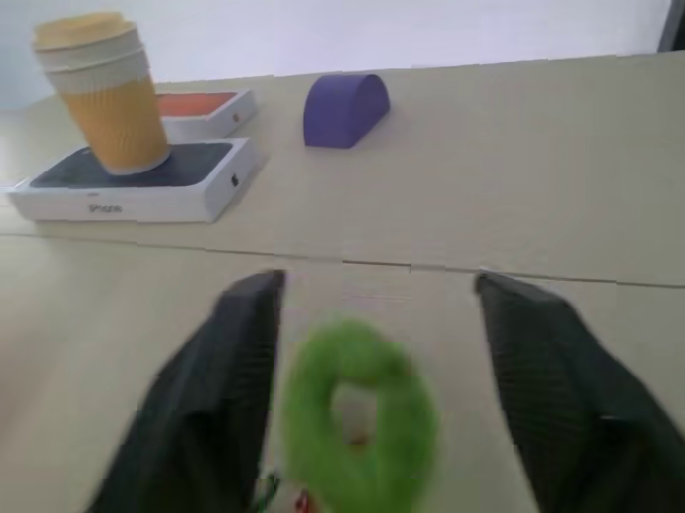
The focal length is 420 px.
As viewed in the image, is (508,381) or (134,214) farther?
(134,214)

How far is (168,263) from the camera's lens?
0.925ft

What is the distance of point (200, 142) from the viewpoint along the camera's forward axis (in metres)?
0.378

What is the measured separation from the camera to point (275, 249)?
27.5 centimetres

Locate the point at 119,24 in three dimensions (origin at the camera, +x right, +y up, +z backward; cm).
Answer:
(-15.7, 16.8, -30.3)

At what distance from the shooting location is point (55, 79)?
29.8 cm

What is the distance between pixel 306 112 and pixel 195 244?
7.06 inches

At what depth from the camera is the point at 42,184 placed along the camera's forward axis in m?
0.347

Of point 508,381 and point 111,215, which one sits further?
point 111,215

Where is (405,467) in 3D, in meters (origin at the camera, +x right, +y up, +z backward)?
(0.019, -0.058, -0.115)

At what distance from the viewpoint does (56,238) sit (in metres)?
0.336

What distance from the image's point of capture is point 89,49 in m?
0.288

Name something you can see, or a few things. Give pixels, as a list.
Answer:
- ring (359, 410)

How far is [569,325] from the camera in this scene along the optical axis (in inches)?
2.84

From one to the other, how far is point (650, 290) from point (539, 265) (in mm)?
49

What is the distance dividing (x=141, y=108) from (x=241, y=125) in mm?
165

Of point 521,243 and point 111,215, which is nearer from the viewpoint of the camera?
point 521,243

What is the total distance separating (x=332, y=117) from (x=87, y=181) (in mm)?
216
